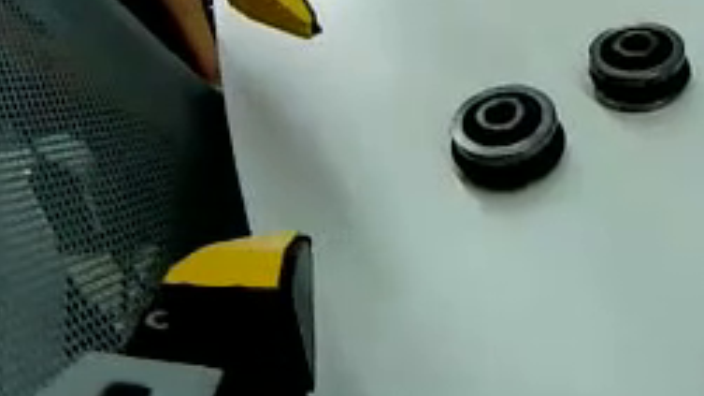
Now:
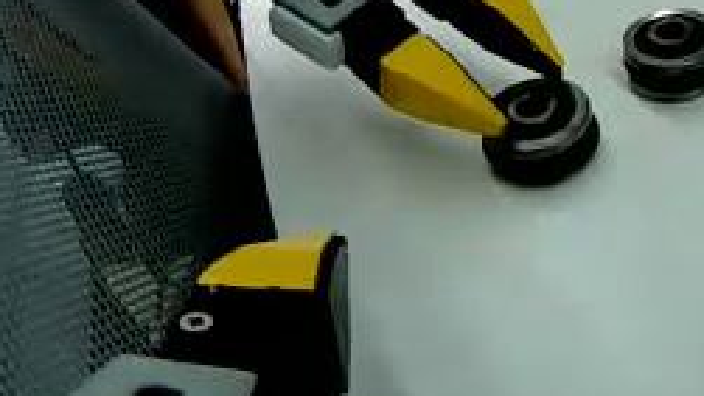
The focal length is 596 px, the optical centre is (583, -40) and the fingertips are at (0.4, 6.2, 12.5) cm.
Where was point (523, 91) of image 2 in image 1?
[490, 97]
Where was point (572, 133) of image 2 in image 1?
[538, 140]
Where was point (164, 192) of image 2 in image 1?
[140, 189]
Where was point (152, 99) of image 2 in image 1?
[126, 95]
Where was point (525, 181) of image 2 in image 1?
[492, 185]
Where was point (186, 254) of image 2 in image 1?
[153, 252]
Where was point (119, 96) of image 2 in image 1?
[94, 92]
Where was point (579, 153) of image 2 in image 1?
[544, 159]
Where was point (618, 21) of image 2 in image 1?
[584, 32]
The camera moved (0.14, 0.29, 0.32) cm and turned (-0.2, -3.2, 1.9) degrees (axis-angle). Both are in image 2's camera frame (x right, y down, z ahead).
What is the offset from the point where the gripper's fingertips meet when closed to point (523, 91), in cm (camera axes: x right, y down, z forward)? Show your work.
In image 1: (490, 97)
Lens distortion: small
Without the rotation = (490, 97) rotated by (0.2, 3.2, -1.9) degrees = (528, 96)
Shift in x = 528 - 523 = 5 px, too small to triangulate
Depth by eye: about 22.2 cm
Right of the camera = (x - centre x) * depth / focal length = (523 - 583) * 22.2 / 596 = -2.2 cm
Down from the camera = (y - centre y) * depth / focal length = (91 - (-40)) * 22.2 / 596 = 4.9 cm
Offset = (right, down, depth) - fingertips = (-2.2, 4.9, 22.2) - (0.4, 6.2, 12.5) = (-2.6, -1.3, 9.7) cm
Between the fingers? no
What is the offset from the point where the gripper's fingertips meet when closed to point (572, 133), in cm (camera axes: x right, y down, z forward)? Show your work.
In image 1: (538, 140)
Lens distortion: small
Without the rotation = (538, 140) rotated by (0.2, 3.2, -1.9) degrees = (577, 138)
Shift in x = 577 - 572 = 5 px, too small to triangulate
Depth by eye: about 20.2 cm
Right of the camera = (x - centre x) * depth / focal length = (572 - 583) * 20.2 / 596 = -0.4 cm
Down from the camera = (y - centre y) * depth / focal length = (133 - (-40)) * 20.2 / 596 = 5.9 cm
Offset = (right, down, depth) - fingertips = (-0.4, 5.9, 20.2) - (0.4, 6.2, 12.5) = (-0.8, -0.3, 7.7) cm
Between the fingers? no
